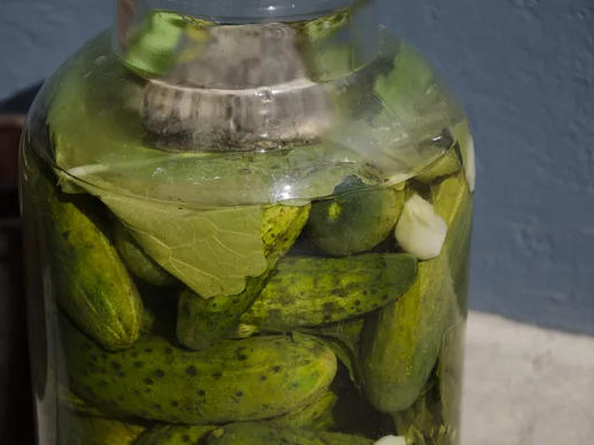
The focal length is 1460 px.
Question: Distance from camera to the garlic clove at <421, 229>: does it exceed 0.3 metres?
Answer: Yep

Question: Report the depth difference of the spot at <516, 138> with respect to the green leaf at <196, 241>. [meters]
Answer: 0.198

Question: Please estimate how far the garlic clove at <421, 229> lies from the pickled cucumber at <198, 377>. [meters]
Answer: 0.100

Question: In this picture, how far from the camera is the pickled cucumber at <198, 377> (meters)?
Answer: 0.540

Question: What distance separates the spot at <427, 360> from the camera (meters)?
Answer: 0.580

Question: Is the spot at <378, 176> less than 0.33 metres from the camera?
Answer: Nope

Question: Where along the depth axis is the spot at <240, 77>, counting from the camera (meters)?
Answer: 0.533

